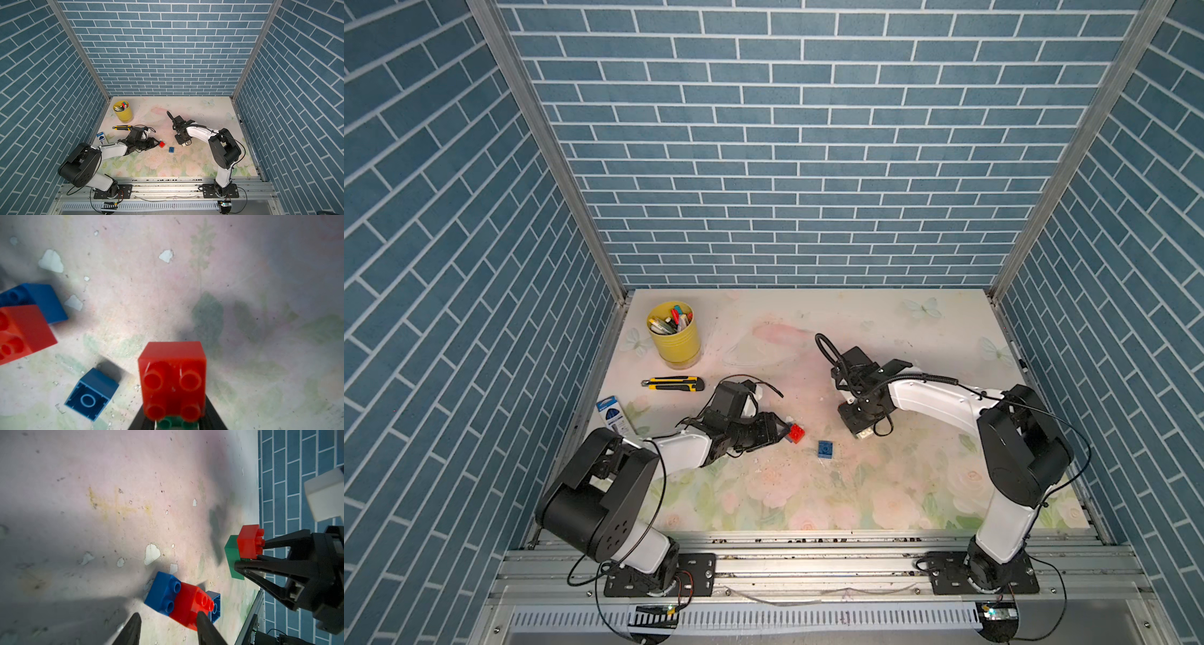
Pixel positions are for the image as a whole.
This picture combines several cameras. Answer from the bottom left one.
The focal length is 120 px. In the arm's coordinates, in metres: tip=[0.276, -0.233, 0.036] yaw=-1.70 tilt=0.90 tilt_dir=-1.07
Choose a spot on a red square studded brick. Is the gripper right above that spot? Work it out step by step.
Red square studded brick: pixel (189, 605)
Where the gripper would land: (163, 610)
Error right in the image ≈ 0.018 m
Error up in the image ≈ 0.003 m
Image right, in the arm's axes = (cos(yaw), sin(yaw)) = (cos(-1.70), sin(-1.70)) = (-0.129, -0.992)
Image up, in the arm's axes = (-sin(yaw), cos(yaw)) = (0.992, -0.129)
Move = error right * image right + error up * image up = 0.018 * (-0.129, -0.992) + 0.003 * (0.992, -0.129) = (0.001, -0.018) m
Target = tip + move = (0.276, -0.233) + (0.001, -0.018) = (0.277, -0.251) m
Length of the move = sqrt(0.001^2 + (-0.018)^2) = 0.018 m
Lined up (within 0.02 m)? 0.018 < 0.02, so yes
